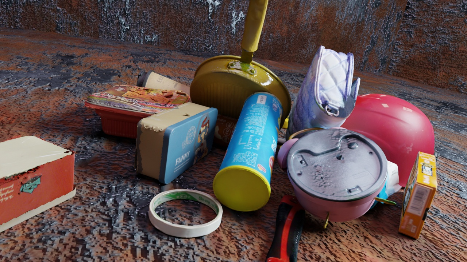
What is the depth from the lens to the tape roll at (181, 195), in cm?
39.4
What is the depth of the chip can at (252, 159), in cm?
49.0
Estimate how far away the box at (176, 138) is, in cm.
51.8
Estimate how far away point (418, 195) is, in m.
0.46
